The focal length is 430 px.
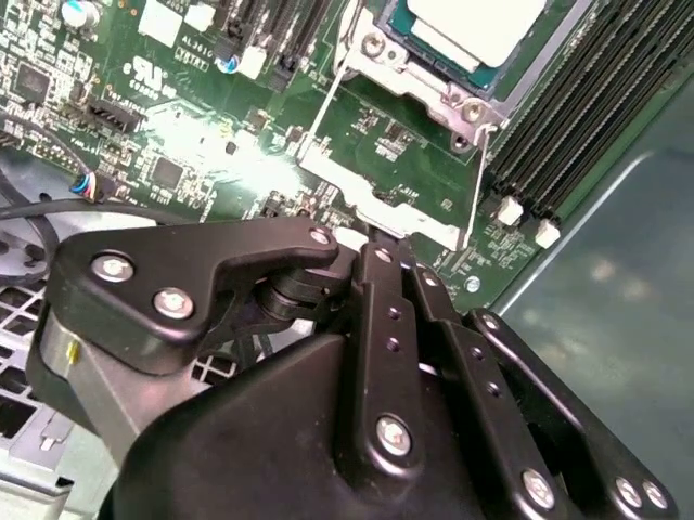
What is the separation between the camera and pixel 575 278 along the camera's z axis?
0.18 meters

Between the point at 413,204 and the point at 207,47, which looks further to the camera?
the point at 413,204

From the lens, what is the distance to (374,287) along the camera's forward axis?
0.10 m

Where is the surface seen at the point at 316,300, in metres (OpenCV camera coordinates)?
(-0.008, 0.011, 0.112)

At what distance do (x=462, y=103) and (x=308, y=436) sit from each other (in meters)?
0.14

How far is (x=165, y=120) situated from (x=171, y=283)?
0.12 metres

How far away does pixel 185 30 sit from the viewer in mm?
158

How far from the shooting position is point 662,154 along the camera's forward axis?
166mm

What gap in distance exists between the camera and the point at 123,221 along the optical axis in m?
0.21

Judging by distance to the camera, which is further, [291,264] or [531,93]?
[531,93]

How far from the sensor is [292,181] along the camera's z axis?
7.29 inches

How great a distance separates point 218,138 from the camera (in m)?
0.18

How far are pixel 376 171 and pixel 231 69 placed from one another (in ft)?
0.23

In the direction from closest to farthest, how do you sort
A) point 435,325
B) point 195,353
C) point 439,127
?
point 195,353 < point 435,325 < point 439,127

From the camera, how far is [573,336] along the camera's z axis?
0.539 feet

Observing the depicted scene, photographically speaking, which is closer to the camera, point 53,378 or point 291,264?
point 53,378

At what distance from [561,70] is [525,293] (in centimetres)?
9.6

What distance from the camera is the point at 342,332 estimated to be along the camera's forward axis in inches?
3.92

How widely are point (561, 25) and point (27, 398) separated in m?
0.24

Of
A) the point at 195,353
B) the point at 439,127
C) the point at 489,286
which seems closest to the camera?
the point at 195,353

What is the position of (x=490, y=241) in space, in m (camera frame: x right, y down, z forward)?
(0.067, -0.008, 0.199)

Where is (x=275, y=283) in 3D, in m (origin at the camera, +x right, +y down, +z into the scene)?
(-0.017, 0.006, 0.108)

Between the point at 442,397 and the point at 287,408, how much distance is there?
0.04 metres
